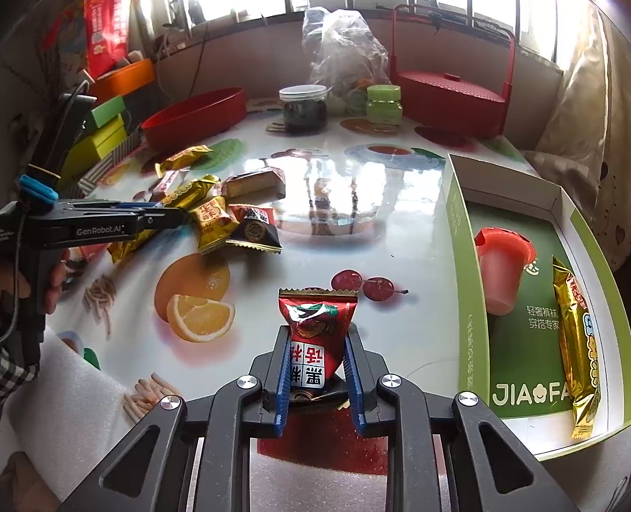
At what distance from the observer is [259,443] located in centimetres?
10.2

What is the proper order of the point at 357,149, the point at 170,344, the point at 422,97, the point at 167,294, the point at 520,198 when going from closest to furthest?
the point at 170,344, the point at 167,294, the point at 520,198, the point at 357,149, the point at 422,97

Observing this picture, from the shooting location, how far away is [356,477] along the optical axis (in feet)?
0.278

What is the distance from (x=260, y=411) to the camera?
0.068 m

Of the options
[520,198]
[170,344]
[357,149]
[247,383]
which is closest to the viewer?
[247,383]

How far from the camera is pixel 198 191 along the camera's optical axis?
226mm

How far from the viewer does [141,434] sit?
1.80 inches

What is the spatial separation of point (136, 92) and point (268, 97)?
37.2 cm

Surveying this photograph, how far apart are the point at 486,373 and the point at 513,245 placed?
0.085 meters

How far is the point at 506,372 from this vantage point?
0.106 metres

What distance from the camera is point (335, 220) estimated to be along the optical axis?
0.668 feet

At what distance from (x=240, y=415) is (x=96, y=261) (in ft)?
0.874

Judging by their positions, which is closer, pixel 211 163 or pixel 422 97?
pixel 211 163

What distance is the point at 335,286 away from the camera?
6.37 inches

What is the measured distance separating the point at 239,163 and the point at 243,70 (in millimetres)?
424

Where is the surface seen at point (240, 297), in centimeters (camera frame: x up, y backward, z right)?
(-2.7, -16.2, -5.0)

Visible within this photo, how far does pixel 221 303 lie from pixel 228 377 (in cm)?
5.2

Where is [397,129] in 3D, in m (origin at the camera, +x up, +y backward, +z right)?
(0.191, -0.334, 0.122)

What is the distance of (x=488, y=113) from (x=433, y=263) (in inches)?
13.26

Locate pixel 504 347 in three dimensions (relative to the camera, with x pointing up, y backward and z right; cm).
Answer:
(-5.5, -11.7, 11.6)

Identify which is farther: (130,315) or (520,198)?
(520,198)

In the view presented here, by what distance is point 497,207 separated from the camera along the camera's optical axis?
20.2 cm
